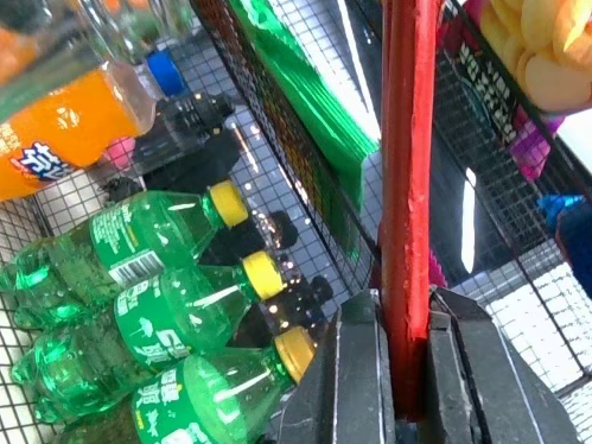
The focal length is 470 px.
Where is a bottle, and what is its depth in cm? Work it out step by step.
Position in the image: (185, 311)
Opposite edges: (35, 391), (274, 266)
Span in pixels = √((274 − 35)² + (391 − 266)²) = 270 px
Physical span ≈ 15.0 cm
Distance from the camera = focal length × physical span / span in pixels = 470 × 15.0 / 270 = 26.1 cm
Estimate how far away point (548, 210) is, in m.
0.357
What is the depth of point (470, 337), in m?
0.074
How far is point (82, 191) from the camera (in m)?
0.425
